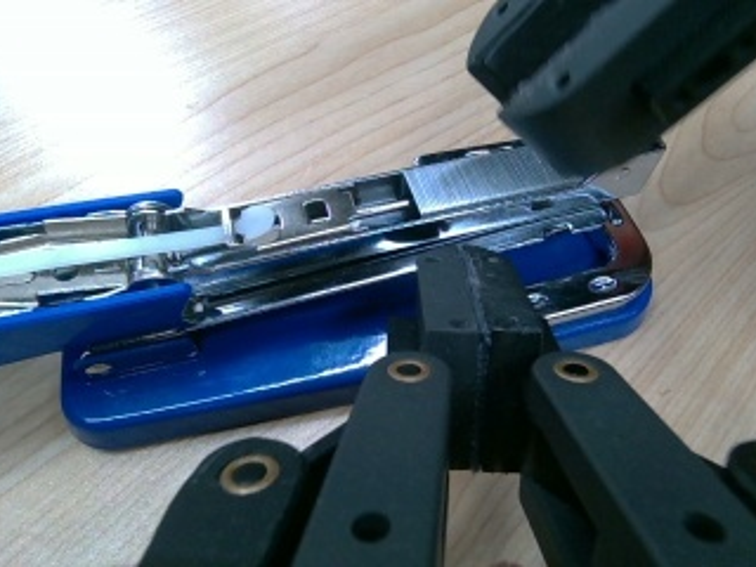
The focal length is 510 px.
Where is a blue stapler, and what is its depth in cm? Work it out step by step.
Position in the image: (211, 313)
Endpoints: (275, 199), (304, 410)
Size in pixels = sqrt((304 - 275)^2 + (410 - 199)^2) = 213 px
Actual size ≈ 4.3 cm
Depth = focal length * actual size / size in pixels = 510 * 4.3 / 213 = 10.3 cm
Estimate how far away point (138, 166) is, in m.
0.15
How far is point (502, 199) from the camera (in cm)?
10.3
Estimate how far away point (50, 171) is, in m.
0.14
